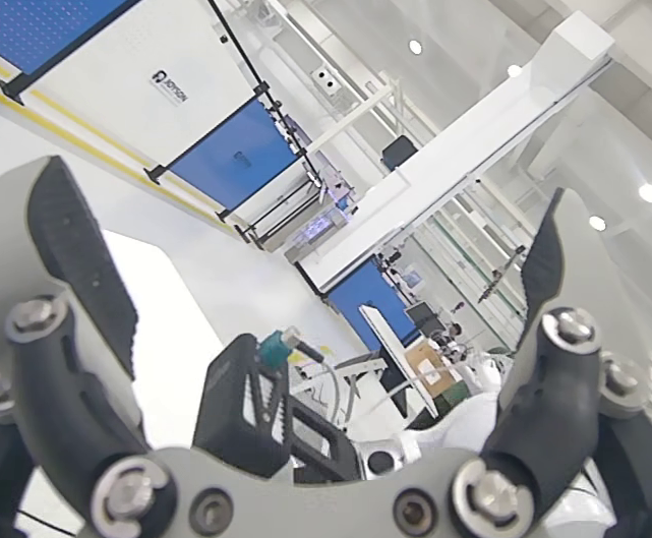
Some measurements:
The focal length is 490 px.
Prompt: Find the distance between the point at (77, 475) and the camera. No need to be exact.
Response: 3 in.

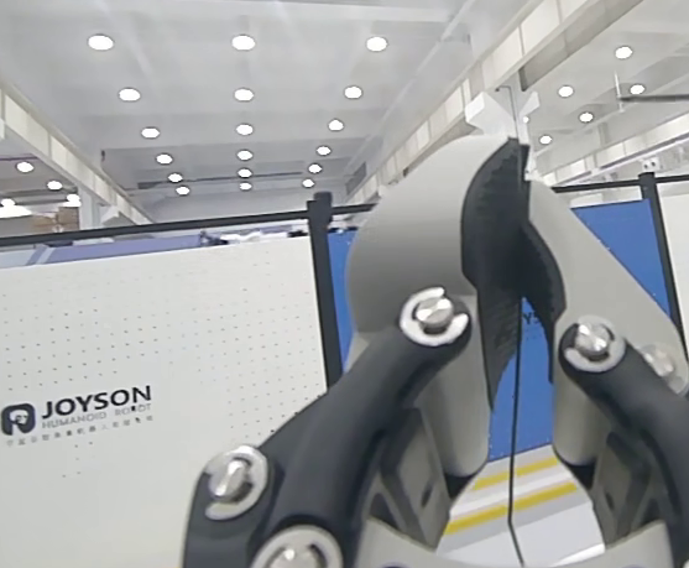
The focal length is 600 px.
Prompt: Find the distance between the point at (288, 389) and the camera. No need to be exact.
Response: 83 in.

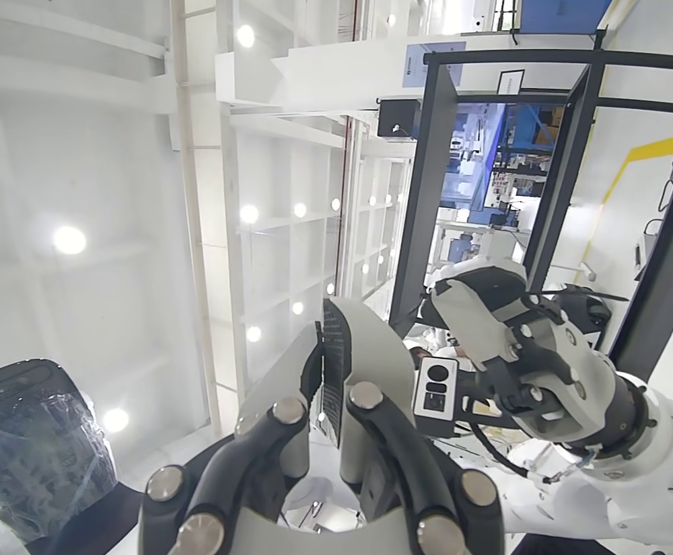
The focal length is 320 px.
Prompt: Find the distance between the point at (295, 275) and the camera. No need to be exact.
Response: 171 in.

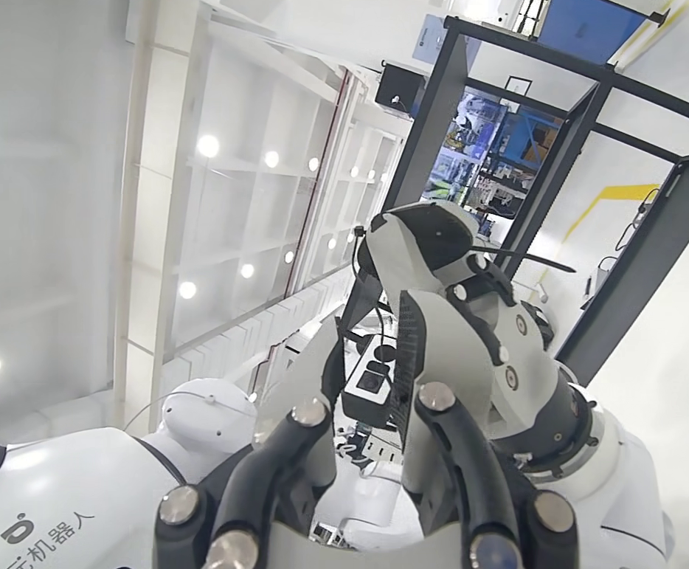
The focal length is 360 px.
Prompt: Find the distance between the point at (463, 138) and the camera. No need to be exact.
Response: 144 in.

